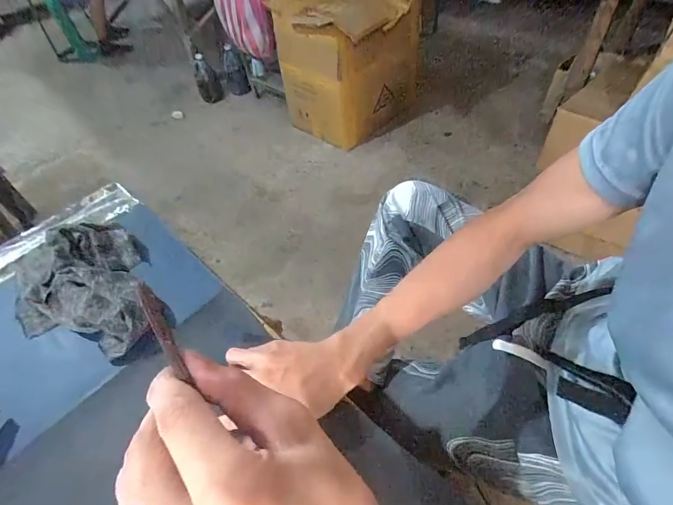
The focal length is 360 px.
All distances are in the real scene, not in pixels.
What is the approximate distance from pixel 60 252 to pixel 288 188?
1.308 m

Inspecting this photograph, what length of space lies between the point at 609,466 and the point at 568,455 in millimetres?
39

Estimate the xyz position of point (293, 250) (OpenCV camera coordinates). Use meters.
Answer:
(-0.188, -0.012, 1.580)

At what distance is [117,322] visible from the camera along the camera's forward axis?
17.28 inches

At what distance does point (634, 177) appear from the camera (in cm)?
26.5

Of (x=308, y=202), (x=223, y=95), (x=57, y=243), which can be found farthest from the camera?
(x=223, y=95)

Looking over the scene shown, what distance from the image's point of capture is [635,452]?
0.269 metres

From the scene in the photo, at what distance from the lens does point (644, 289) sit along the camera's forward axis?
27.4cm

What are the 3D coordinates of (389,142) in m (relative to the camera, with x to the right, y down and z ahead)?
(0.273, -0.564, 1.850)

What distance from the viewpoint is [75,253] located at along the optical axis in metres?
0.527

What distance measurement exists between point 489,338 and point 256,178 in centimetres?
150.5

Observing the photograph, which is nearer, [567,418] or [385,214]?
[567,418]

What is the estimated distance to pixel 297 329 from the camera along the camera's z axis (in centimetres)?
128.1

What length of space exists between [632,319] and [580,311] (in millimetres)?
156

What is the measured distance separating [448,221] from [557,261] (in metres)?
0.176

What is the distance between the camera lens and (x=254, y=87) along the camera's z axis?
2.354 m

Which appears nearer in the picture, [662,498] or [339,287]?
[662,498]

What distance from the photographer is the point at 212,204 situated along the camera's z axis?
5.621 feet

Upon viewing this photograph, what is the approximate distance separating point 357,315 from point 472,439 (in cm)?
25.4

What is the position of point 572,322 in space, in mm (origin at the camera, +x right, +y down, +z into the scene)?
(291, 85, 438)

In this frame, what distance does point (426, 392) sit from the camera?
545 millimetres

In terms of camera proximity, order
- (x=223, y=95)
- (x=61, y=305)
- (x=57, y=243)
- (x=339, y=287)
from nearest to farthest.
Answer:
1. (x=61, y=305)
2. (x=57, y=243)
3. (x=339, y=287)
4. (x=223, y=95)

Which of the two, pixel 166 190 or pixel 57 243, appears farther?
pixel 166 190
